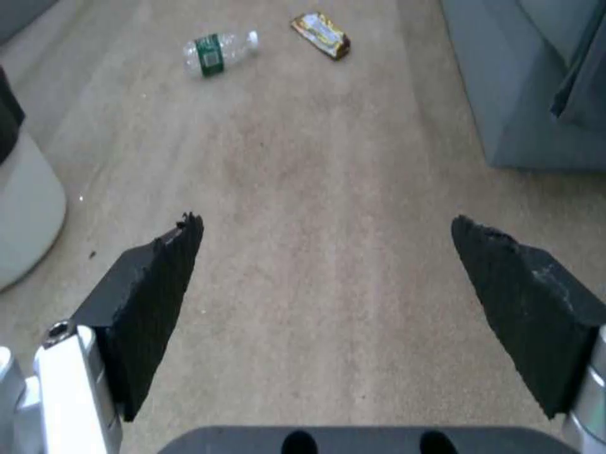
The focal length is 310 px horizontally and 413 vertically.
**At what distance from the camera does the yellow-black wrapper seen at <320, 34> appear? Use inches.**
30.0 in.

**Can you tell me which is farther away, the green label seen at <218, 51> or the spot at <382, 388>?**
The green label seen at <218, 51> is deeper.

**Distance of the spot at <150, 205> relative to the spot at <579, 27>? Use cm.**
It's about 62.6 cm.

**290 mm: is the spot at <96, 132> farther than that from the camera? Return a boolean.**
true

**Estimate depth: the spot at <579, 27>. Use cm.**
Close to 33.6 cm.

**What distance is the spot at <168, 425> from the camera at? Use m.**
Estimated at 0.371 m.

